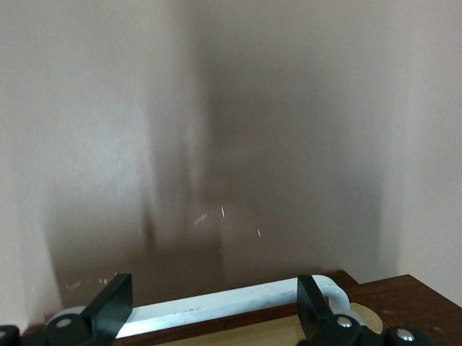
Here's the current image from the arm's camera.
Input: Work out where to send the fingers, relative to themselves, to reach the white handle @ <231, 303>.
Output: right: 0.9 centimeters, down: 0.6 centimeters, back: 1.3 centimeters
